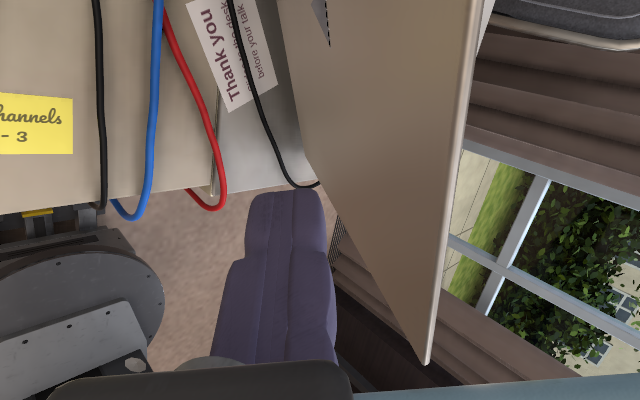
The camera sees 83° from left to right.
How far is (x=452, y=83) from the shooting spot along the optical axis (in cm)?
9.9

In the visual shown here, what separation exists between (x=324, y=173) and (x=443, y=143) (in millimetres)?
198

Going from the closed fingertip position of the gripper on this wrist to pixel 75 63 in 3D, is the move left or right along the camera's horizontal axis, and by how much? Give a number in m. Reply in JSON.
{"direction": "left", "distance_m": 0.139}

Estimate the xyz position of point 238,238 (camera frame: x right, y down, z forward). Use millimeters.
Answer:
(-316, 149, 1407)

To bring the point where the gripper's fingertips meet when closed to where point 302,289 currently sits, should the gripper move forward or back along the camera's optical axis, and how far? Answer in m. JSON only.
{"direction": "back", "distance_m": 0.036}

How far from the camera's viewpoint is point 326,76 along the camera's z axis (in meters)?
0.214

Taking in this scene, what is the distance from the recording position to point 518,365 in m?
1.320

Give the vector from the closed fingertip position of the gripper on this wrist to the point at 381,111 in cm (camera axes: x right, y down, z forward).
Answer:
(3.5, -4.0, 3.3)

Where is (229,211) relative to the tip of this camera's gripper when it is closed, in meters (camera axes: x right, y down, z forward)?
(-0.320, 0.039, 1.201)

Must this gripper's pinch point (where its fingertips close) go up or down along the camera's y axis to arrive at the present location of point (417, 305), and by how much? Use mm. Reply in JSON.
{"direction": "down", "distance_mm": 50}

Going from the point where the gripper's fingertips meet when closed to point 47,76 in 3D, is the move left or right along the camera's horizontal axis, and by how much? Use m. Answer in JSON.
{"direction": "left", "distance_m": 0.151}

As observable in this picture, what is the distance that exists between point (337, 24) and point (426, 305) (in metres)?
0.138

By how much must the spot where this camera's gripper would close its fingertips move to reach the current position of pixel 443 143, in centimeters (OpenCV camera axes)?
(4.7, -2.0, -0.6)

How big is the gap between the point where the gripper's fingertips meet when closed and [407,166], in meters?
0.052

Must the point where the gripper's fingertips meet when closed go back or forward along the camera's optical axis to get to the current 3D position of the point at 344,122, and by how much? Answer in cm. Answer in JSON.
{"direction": "forward", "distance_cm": 8.8}

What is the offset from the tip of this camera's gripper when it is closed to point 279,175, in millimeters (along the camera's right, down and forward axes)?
(-33, -28, 259)

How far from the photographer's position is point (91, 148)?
24.5 centimetres

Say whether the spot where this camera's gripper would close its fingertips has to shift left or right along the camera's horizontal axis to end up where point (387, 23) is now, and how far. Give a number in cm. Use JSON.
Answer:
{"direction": "right", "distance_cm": 3.2}

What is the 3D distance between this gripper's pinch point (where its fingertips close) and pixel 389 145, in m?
0.058
